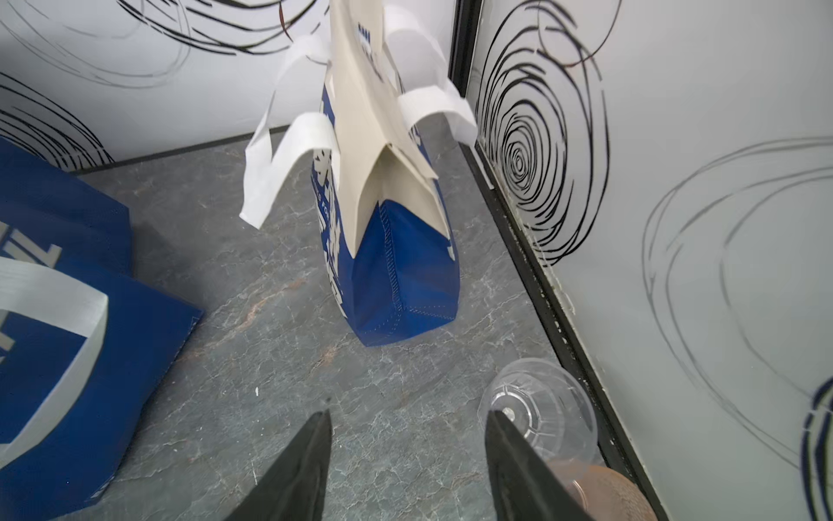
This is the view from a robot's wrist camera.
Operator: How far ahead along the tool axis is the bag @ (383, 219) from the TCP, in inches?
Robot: around 6 in
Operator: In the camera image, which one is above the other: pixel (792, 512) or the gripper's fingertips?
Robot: the gripper's fingertips
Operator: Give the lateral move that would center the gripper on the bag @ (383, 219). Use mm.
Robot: left 20 mm
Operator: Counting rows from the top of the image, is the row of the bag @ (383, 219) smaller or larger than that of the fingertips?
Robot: smaller
